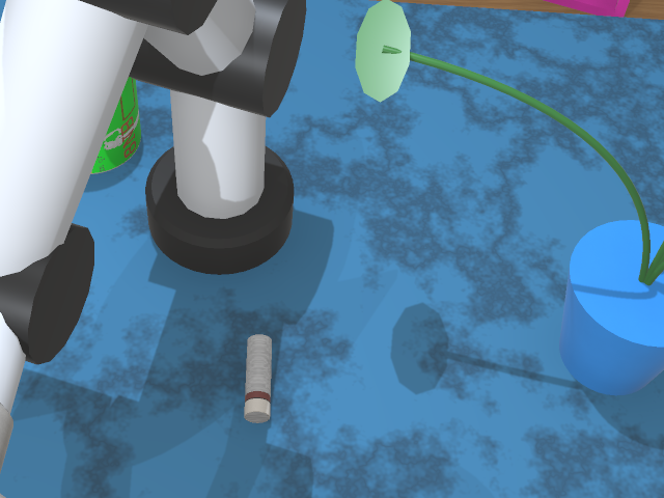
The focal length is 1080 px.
> What's the distance to point <108, 140> from the camera position (meters)? A rough figure will do. Number only.
0.68
> Where along the depth axis is the battery at pixel <258, 379>, counting from the camera (meters)? A rough figure will do. Number only.
0.60
> I'd like to know the distance between point <282, 194> and the battery at pixel <258, 379>. (Unit: meters) A rough figure will do. Number only.
0.12
> What depth would a depth sensor at the camera report for point <119, 393> (meters)? A rough figure will do. Number only.
0.61
